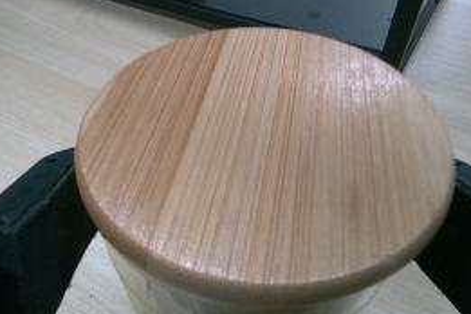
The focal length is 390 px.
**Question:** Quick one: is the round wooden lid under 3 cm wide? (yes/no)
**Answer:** No.

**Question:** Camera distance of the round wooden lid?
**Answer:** 7.3 cm.

